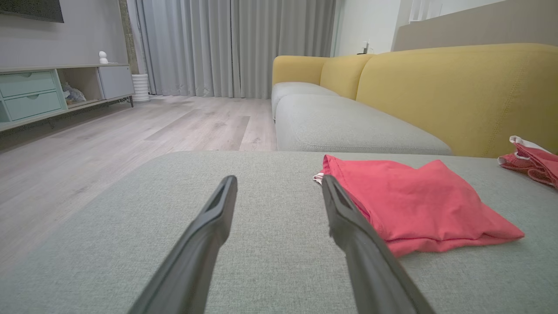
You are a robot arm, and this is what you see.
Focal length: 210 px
The red garment near column 418, row 205 to the point at column 283, row 24, how far, in meters? Tell me briefly.
I get 3.69 metres.
I need to know: is the point at column 79, row 22 over 1 metre from the camera? Answer yes or no.
yes
Tell me the distance from the viewpoint to the red garment near column 418, row 205. (Unit: meters) Tell me briefly.
I'd estimate 0.25 metres.
Which one is deeper in the image, the point at column 205, row 67 or the point at column 411, row 112? Tell me briefly.
Probably the point at column 205, row 67.
Please tell me whether the point at column 282, row 15 or the point at column 296, row 105 is farther from the camera. Tell me briefly.
The point at column 282, row 15 is more distant.
